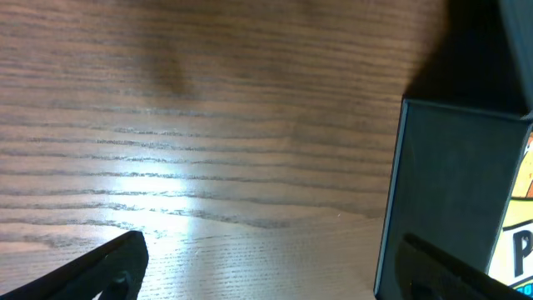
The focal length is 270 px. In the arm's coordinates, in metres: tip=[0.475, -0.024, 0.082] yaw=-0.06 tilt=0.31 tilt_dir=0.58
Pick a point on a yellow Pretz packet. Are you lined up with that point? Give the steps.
Yellow Pretz packet: at (511, 262)
Going straight down, the gripper lands at: (233, 165)
Offset right in the picture ≈ 0.141 m
Offset up in the picture ≈ -0.038 m
Picture right, in the arm's axes = (cos(yaw), sin(yaw)) = (cos(-0.06), sin(-0.06)) = (0.998, -0.060)
Picture up, in the arm's axes = (-sin(yaw), cos(yaw)) = (0.060, 0.998)
Move = offset right · picture right + offset up · picture up = 0.141 · (0.998, -0.060) + (-0.038) · (0.060, 0.998) = (0.138, -0.046) m
New position = tip + move = (0.475, -0.024) + (0.138, -0.046) = (0.613, -0.070) m
Distance to move = √(0.138² + (-0.046)²) = 0.145 m
Lined up (within 0.02 m)? 0.145 ≥ 0.02, so no
